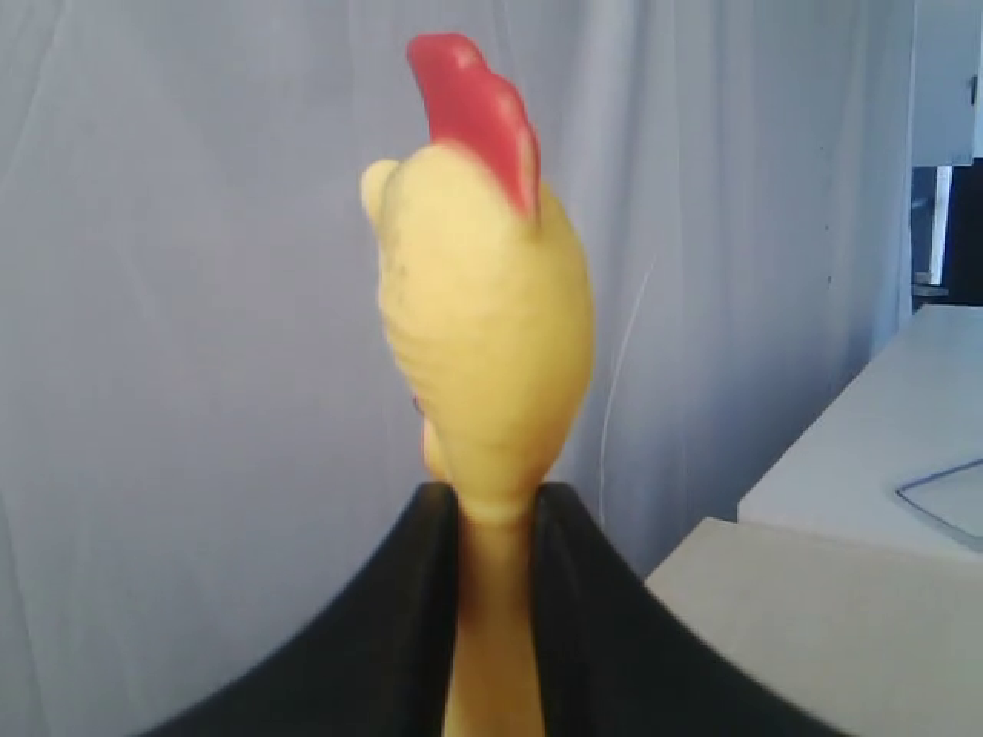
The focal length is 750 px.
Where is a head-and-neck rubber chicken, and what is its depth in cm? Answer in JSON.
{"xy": [486, 303], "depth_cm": 9.7}
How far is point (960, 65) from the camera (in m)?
2.196
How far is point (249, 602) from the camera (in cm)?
49.0
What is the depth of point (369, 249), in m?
0.529
